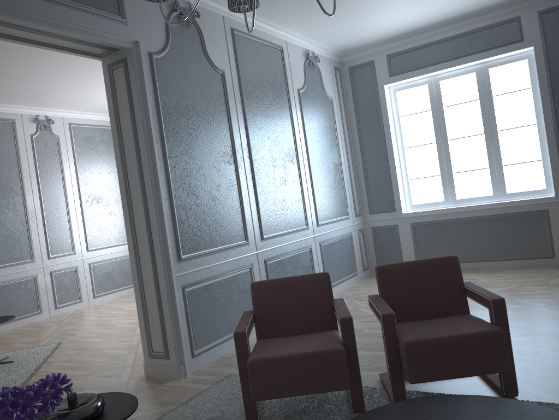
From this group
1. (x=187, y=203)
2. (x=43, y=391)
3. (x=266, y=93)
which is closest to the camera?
(x=43, y=391)

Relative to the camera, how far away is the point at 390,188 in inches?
229

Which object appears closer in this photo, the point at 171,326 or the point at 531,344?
the point at 531,344

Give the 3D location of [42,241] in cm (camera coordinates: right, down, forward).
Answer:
(-309, 52, 630)

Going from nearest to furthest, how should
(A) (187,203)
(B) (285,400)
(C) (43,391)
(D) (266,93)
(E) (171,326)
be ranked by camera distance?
(C) (43,391)
(B) (285,400)
(E) (171,326)
(A) (187,203)
(D) (266,93)

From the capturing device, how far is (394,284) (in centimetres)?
261

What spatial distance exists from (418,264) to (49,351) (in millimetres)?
3466

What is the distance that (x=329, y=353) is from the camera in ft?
7.11

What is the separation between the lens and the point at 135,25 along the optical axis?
3211 mm

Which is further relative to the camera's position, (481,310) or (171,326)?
(481,310)

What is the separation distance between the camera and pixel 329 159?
17.8 ft

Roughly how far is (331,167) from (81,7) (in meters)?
3.22

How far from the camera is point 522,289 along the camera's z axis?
4.22 metres

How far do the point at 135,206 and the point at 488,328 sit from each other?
2275 mm

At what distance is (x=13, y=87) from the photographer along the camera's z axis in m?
5.43

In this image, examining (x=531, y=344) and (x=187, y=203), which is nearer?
(x=531, y=344)

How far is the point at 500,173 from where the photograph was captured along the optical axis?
210 inches

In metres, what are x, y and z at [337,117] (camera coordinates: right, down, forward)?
(0.68, -0.99, 5.74)

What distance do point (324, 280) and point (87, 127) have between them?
5593mm

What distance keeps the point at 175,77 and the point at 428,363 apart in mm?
2522

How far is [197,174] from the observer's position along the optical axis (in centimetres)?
354

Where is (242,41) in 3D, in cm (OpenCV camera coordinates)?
(-33, -140, 425)

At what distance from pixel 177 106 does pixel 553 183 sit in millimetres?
3986
